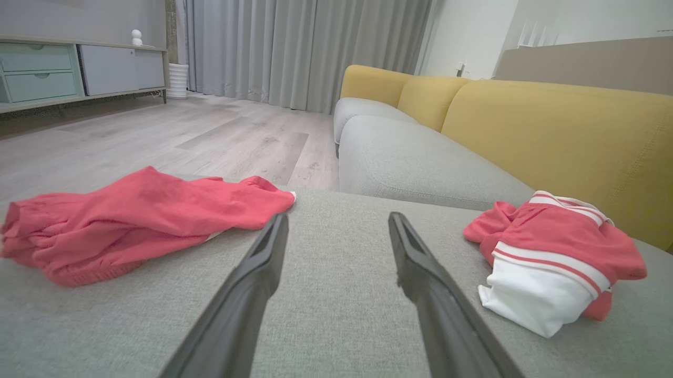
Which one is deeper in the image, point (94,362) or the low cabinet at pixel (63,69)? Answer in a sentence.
That's the low cabinet at pixel (63,69).
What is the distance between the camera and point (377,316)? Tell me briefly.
Around 0.22 meters.
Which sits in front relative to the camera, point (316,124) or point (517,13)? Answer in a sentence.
It's point (517,13).
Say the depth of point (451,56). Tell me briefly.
2.34 meters from the camera.
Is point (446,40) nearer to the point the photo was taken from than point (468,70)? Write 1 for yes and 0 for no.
0
